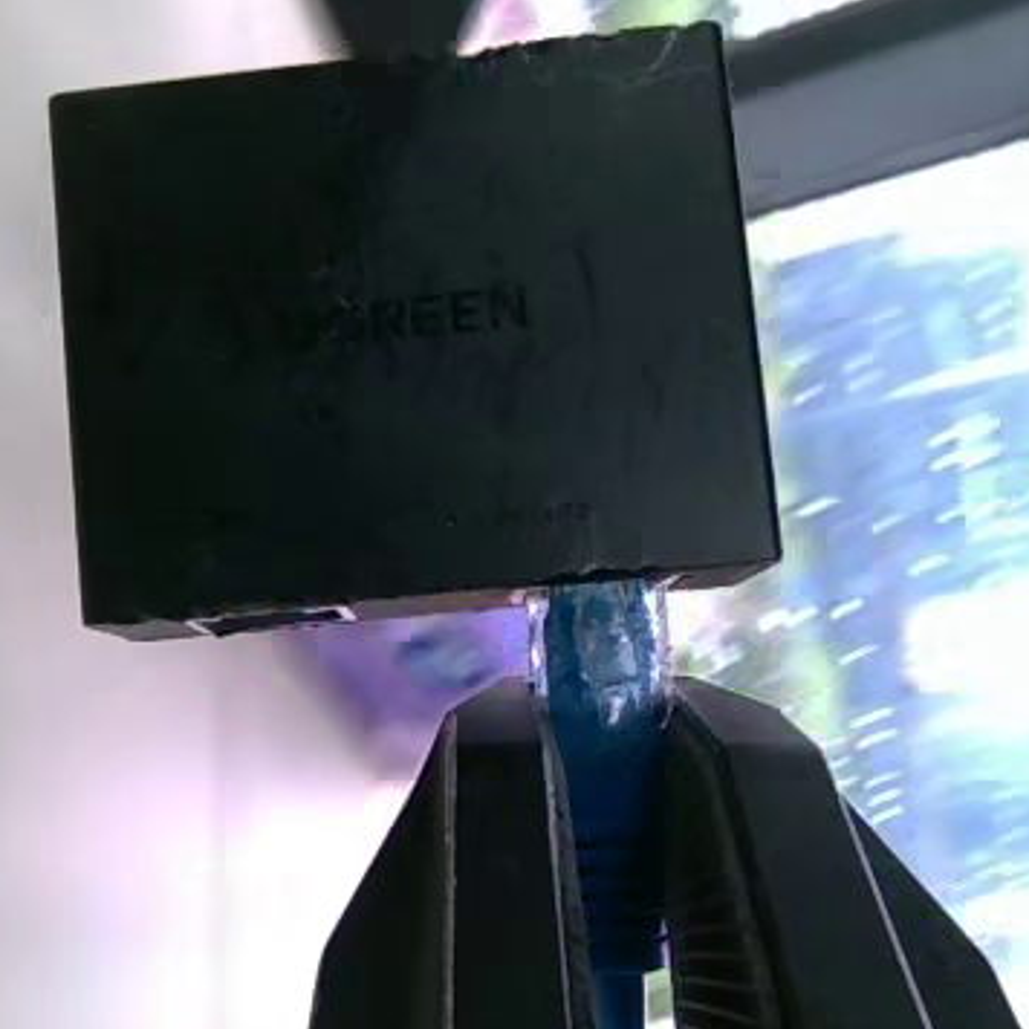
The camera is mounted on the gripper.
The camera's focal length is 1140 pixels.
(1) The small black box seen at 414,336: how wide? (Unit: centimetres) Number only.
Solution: 5.3
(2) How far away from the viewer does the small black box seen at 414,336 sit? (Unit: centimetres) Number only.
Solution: 8.9
